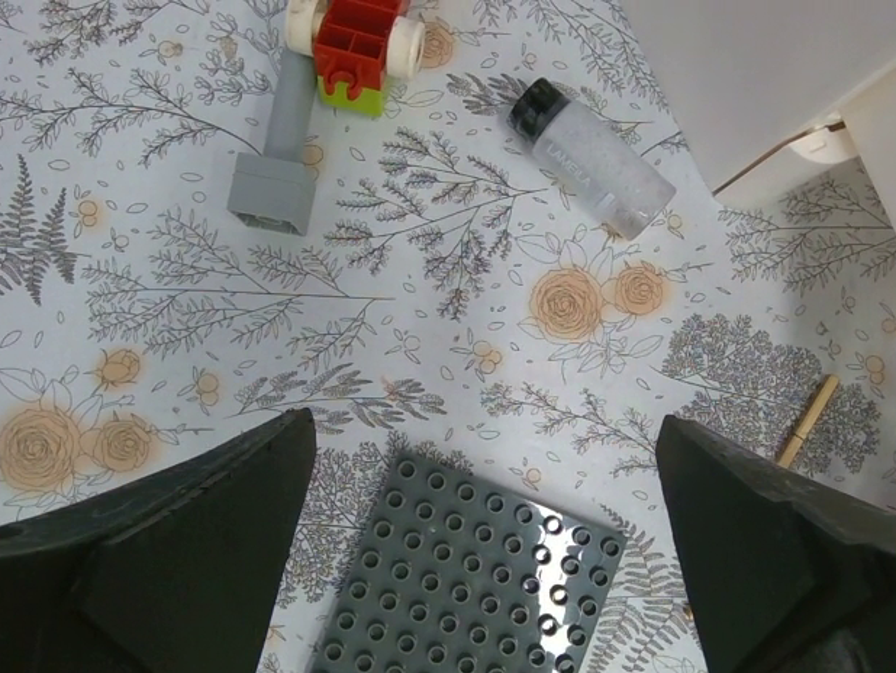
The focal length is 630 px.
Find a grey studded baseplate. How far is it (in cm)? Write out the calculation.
Position in the image: (469, 605)
Endpoints: (351, 569), (583, 655)
Span in pixels = sqrt((583 - 351)**2 + (655 - 569)**2) = 247 px
True span ~ 12.7 cm
Depth = focal length * true span / span in pixels = 630 * 12.7 / 247 = 32.4 cm
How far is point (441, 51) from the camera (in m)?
0.339
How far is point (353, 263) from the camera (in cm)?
32.8
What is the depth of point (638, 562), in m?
0.332
